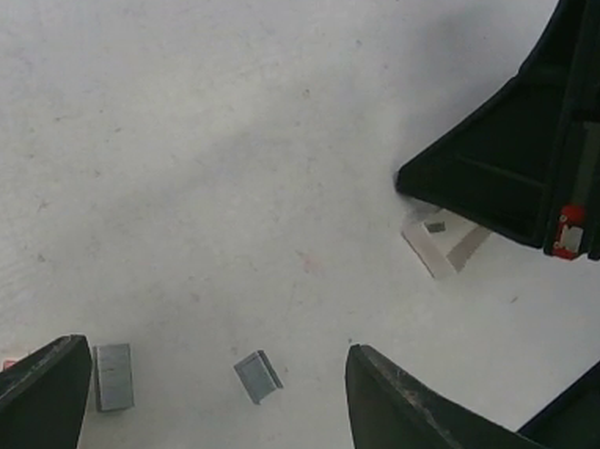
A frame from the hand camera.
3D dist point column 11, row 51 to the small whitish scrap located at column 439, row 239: 20.7 centimetres
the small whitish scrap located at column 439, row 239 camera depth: 30.9 centimetres
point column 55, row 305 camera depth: 21.7 centimetres
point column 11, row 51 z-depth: 23.0 centimetres
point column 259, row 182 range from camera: 26.9 centimetres
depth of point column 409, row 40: 32.8 centimetres
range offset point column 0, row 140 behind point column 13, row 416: 12.5 centimetres
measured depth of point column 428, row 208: 31.1 centimetres
